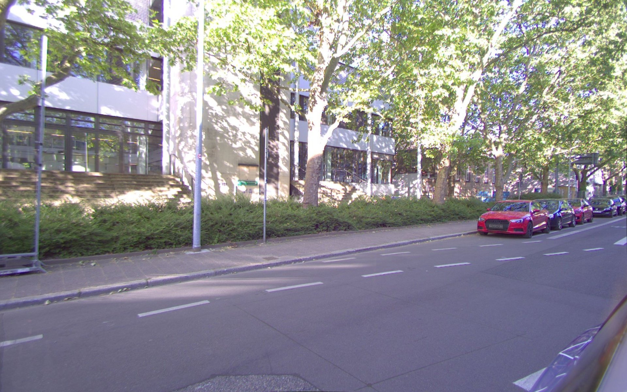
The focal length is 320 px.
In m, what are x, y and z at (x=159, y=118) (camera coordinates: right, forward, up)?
(-8.95, 19.32, 4.22)

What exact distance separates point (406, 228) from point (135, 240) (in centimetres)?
998

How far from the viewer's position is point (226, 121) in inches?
680

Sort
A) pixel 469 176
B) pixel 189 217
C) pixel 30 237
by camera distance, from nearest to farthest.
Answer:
pixel 30 237 < pixel 189 217 < pixel 469 176

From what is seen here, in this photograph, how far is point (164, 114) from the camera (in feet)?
53.1

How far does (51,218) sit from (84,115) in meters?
17.4

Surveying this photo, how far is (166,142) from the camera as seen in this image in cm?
1623

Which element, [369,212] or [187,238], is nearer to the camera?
[187,238]

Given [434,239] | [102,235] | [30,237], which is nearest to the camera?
[30,237]

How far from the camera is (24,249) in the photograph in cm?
614

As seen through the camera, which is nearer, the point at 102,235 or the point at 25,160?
the point at 102,235

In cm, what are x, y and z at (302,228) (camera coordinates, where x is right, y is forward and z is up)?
(-23, 1052, -114)

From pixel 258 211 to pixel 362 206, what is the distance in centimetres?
555

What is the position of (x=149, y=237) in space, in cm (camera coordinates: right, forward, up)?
(-379, 771, -104)

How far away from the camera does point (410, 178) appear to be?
43459mm

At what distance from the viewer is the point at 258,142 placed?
1848 centimetres

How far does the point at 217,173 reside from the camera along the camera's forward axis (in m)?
16.9

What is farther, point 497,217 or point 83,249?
point 497,217

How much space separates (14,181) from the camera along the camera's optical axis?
1178cm

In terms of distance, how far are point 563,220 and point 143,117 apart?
2262 centimetres

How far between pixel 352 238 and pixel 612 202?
26.6 metres

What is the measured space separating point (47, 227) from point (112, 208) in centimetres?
161

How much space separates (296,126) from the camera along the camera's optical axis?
70.4ft
